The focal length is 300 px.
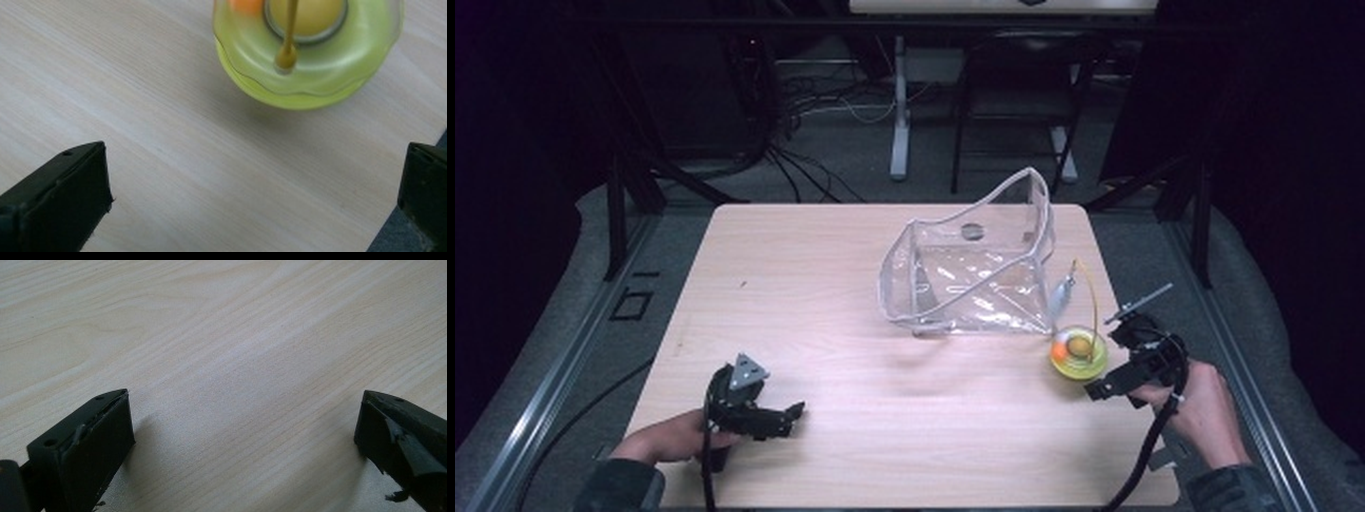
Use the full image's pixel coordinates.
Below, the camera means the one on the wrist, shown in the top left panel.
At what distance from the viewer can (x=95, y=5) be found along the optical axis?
19.8cm

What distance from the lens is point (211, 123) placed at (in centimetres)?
19.2

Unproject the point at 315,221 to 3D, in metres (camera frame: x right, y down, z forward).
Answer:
(0.058, 0.060, 0.187)

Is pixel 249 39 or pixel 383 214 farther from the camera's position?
pixel 383 214

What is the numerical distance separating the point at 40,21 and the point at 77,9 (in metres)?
0.03

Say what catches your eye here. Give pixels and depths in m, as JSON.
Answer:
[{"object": "toy", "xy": [308, 36], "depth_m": 0.131}]

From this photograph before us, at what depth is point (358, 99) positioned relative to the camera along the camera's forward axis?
18.5 centimetres

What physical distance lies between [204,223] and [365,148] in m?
0.11

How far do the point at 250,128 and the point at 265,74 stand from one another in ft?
0.19

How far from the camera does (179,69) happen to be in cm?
19.4

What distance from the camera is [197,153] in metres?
0.19

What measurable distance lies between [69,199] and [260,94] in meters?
0.10

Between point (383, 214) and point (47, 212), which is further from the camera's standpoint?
point (383, 214)

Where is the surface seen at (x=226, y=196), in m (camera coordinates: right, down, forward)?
(0.002, 0.045, 0.191)

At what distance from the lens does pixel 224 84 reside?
0.19 metres

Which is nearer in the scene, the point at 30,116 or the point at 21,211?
the point at 21,211

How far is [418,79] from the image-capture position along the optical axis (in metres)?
0.18

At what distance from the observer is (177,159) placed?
0.636ft
